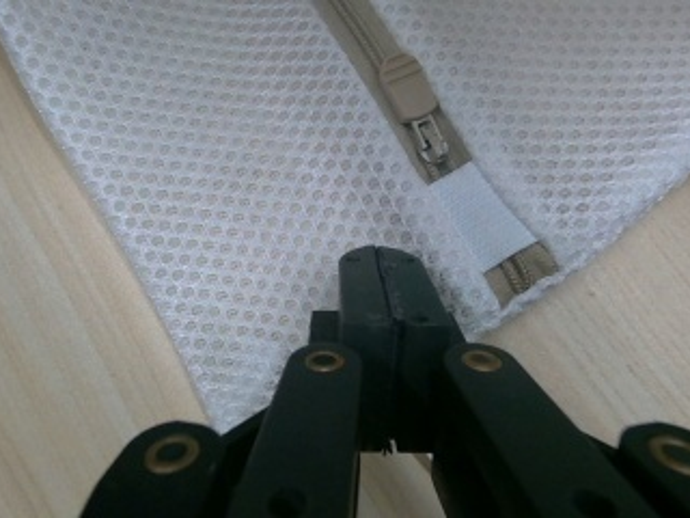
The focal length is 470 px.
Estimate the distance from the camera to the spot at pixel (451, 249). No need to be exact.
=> The spot at pixel (451, 249) sits about 108mm away.
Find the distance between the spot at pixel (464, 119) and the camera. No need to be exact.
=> 121mm or so.
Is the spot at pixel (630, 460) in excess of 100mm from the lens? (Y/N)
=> N
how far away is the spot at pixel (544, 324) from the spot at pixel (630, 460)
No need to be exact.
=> It comes to 63mm.
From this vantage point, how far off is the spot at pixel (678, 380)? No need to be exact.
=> It's roughly 108mm from the lens.
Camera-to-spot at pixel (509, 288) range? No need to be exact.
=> Somewhere near 111mm.
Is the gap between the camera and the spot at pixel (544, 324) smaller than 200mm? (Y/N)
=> Y
